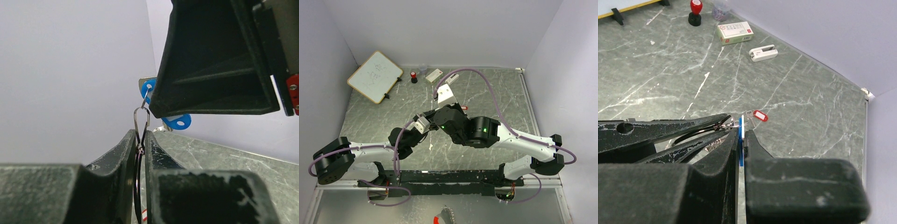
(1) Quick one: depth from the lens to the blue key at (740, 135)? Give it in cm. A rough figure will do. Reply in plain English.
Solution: Close to 13 centimetres.
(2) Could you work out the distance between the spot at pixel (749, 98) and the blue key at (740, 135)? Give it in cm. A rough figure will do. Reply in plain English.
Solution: About 44 centimetres, straight-line.
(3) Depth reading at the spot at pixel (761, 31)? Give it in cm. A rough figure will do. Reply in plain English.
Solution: It's about 69 centimetres away.
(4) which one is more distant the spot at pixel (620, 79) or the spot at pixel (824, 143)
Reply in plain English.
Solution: Looks like the spot at pixel (824, 143).
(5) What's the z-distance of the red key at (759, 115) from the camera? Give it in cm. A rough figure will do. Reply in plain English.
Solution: Roughly 55 centimetres.
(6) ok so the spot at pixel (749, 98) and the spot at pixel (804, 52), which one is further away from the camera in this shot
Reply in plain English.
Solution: The spot at pixel (804, 52) sits farther back.
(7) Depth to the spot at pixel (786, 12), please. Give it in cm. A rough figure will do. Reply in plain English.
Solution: Close to 64 centimetres.
